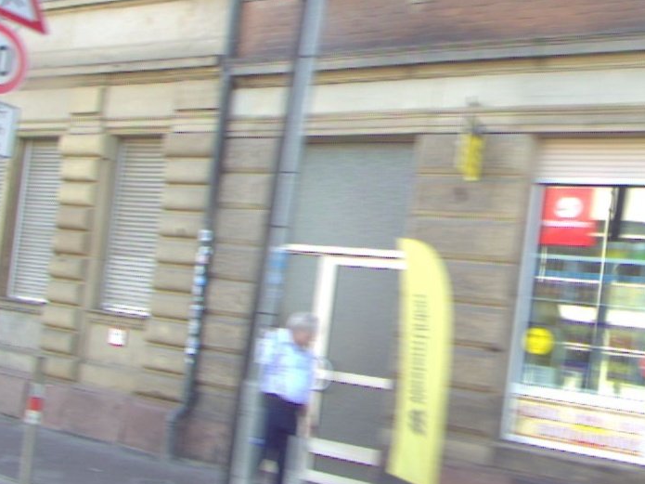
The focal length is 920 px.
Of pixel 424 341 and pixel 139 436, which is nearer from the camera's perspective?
pixel 424 341

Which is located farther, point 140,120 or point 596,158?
point 140,120

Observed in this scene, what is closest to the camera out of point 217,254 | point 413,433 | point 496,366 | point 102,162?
point 413,433

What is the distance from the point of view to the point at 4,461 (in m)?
8.81

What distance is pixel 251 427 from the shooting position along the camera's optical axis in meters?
5.76

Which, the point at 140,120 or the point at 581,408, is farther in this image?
the point at 140,120

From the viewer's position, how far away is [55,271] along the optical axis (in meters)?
11.4

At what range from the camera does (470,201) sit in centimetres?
799

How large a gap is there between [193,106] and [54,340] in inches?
126

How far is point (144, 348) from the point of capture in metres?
10.5

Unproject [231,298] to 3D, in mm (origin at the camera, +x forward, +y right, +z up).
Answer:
(9609, -909, -576)

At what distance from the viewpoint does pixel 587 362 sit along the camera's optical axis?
8926mm

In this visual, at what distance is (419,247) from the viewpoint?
23.8 ft

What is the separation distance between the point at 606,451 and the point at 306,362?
254cm

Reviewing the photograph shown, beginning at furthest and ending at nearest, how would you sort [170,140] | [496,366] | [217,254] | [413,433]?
[170,140] → [217,254] → [496,366] → [413,433]

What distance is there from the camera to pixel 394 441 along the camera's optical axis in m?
8.11

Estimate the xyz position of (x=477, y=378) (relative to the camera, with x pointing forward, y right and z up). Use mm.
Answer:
(7646, 1321, -1113)

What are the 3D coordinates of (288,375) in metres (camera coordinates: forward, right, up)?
(7.24, -0.26, -1.01)

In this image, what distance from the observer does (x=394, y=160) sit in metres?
8.97

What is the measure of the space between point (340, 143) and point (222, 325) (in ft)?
7.13

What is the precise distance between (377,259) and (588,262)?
2.05m

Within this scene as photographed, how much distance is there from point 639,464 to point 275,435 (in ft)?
9.60

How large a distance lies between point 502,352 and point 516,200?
125 centimetres
